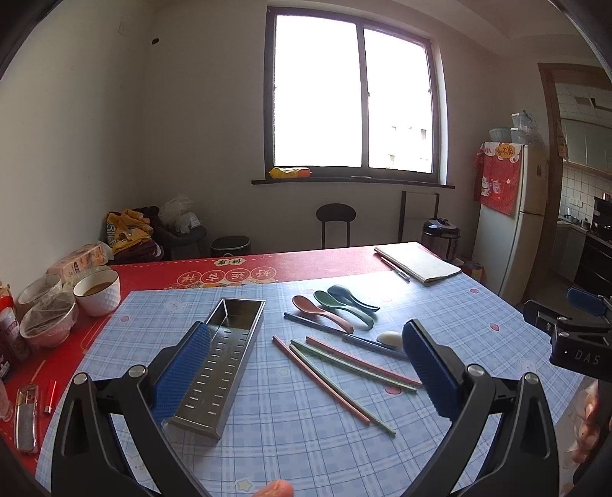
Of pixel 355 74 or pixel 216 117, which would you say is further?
pixel 355 74

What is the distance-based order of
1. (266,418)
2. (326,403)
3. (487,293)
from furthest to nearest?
1. (487,293)
2. (326,403)
3. (266,418)

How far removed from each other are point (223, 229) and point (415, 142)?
1.61 meters

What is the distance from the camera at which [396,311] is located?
466 millimetres

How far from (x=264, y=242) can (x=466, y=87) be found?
217.0cm

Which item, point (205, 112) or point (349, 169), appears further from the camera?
point (349, 169)

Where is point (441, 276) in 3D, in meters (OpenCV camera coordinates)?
(0.387, 0.062, 0.583)

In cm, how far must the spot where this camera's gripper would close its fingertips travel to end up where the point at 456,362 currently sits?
8.5

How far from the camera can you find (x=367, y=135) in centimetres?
150.0

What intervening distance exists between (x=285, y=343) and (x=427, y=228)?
134.0 centimetres

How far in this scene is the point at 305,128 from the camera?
1.43 meters

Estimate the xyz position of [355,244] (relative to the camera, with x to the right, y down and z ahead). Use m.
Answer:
(0.361, -0.066, 1.619)

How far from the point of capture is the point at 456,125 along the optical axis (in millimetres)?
1420

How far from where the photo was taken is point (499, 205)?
4.366 feet

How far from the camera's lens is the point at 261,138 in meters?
1.28

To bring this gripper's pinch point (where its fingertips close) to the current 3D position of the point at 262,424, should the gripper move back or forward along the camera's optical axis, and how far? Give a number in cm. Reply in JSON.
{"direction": "forward", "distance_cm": 10.8}

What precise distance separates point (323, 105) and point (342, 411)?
1.68m

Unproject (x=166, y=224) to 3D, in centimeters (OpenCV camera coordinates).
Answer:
(-74.8, -16.2, 112.2)

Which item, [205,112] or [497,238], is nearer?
[205,112]

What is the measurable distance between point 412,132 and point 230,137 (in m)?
1.39

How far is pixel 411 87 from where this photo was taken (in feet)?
4.69

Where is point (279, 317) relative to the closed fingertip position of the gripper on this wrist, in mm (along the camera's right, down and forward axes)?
(-50, 93, 330)

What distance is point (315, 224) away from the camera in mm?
1515

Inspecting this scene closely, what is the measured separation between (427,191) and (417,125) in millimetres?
569

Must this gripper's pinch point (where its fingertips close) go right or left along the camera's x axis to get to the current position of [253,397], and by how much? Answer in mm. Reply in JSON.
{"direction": "left", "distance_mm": 71}

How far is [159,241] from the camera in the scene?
1.04 meters

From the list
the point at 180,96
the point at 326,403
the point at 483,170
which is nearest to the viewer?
the point at 326,403
